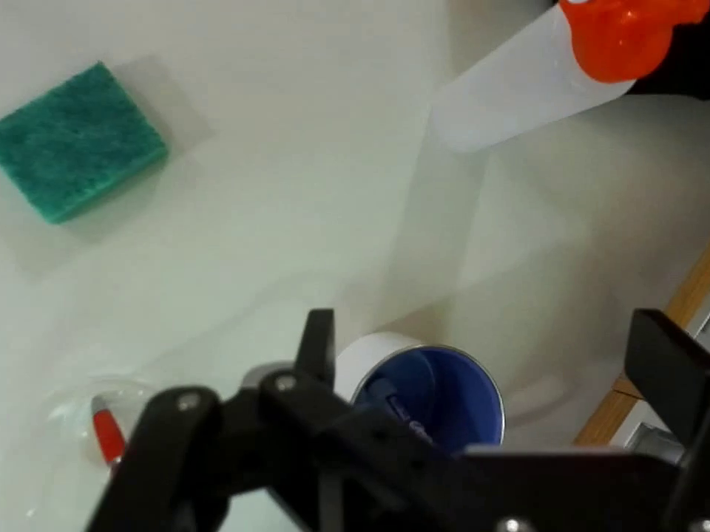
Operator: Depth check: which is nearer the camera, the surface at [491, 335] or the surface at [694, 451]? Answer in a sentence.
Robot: That's the surface at [694, 451].
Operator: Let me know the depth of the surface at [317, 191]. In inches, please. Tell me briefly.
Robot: 14.9 inches from the camera.
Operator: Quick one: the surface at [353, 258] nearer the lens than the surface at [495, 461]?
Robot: nope
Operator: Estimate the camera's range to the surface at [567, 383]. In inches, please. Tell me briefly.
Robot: Somewhere near 17.1 inches.
